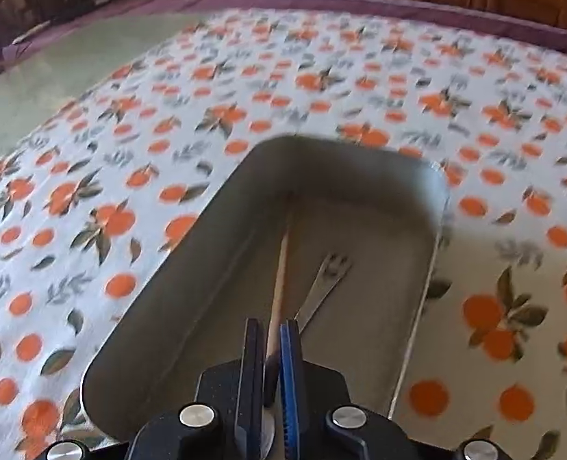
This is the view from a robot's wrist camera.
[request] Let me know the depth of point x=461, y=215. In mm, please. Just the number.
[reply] 278
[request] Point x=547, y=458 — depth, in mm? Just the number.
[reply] 155
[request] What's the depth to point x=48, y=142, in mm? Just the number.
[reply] 415
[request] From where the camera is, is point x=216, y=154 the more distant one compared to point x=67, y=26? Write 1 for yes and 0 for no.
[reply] 0
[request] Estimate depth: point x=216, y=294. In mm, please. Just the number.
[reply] 247
